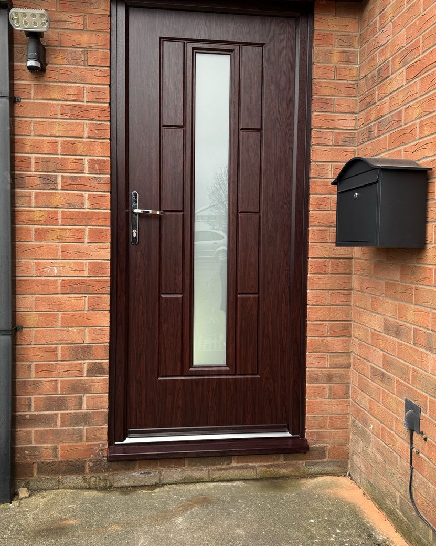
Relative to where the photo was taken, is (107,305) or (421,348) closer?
(421,348)

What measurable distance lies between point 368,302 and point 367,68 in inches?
51.8

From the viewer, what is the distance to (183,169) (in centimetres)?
239

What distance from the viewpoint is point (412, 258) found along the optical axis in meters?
1.94

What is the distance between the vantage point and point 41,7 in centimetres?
217

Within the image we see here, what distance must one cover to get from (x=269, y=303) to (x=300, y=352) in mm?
348

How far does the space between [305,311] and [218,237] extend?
2.24 ft

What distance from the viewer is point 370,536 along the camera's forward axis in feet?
6.57

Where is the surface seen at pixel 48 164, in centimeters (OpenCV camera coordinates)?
(-93, -60, 223)

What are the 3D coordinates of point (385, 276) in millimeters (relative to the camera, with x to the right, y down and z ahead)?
(865, 18, 2157)

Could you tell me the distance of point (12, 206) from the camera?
7.24ft

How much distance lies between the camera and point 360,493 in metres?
2.36

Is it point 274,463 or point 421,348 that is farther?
point 274,463

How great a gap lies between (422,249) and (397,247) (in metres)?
0.10

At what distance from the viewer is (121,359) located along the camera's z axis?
238 cm

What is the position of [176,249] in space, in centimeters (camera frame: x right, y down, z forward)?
(-24, -14, 241)

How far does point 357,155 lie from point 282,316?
105 cm

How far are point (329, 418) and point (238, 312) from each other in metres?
0.83

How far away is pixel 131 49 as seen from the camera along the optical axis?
7.53 feet

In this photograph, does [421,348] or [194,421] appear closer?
[421,348]

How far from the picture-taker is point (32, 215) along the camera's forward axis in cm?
225
